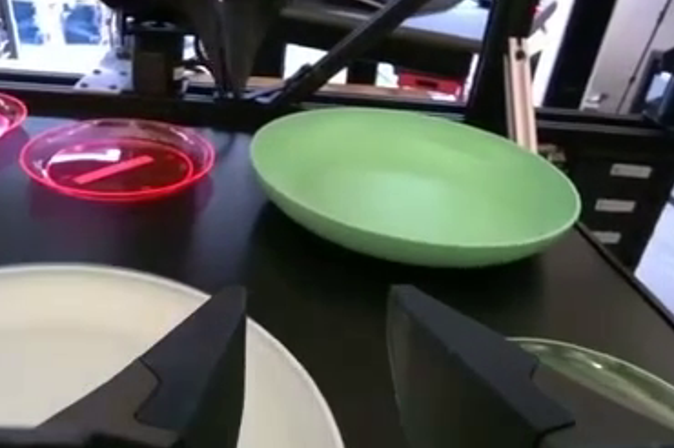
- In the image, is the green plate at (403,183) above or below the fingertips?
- The green plate at (403,183) appears above the fingertips in the image.
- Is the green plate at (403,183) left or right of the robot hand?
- Confirmed: right.
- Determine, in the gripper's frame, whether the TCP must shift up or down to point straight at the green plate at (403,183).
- It's down in the gripper's frame.
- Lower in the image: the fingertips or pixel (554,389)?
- In the image, pixel (554,389) appears lower than the fingertips.
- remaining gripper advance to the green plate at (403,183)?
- Roughly 39.0 cm.
